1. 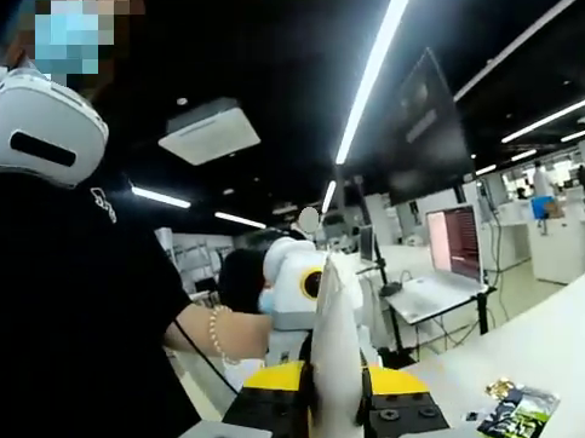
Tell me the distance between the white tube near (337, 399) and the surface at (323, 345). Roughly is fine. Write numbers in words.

two centimetres

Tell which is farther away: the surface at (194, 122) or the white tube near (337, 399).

the surface at (194, 122)

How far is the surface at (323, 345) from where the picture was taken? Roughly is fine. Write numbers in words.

nine centimetres

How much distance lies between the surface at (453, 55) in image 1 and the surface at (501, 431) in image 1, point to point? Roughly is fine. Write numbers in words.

three hundred twenty-five centimetres

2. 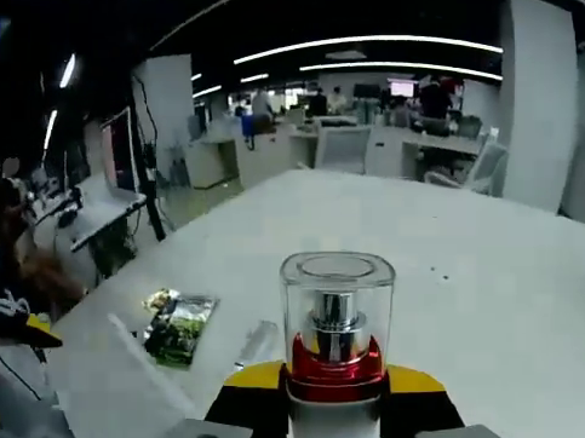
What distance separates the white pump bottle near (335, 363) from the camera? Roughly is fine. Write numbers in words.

eight centimetres

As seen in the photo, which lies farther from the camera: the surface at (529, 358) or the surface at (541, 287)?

the surface at (541, 287)

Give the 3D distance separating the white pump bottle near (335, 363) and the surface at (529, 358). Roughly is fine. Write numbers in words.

thirty-seven centimetres

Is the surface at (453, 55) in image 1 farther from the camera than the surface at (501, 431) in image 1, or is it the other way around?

the surface at (453, 55) in image 1

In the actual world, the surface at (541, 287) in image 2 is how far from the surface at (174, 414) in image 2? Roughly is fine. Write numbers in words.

sixty-eight centimetres

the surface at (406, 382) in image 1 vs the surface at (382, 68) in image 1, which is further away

the surface at (382, 68) in image 1

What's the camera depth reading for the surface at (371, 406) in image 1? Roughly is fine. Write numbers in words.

seven centimetres

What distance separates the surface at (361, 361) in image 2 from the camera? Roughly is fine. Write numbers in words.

eight centimetres

